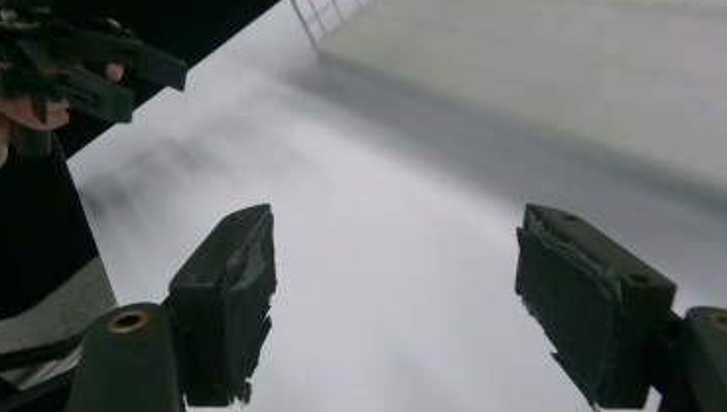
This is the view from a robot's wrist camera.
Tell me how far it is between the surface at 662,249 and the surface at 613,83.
10.9 cm.

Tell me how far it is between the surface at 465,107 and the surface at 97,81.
24.2 cm.

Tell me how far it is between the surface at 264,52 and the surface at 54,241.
111.9 cm.

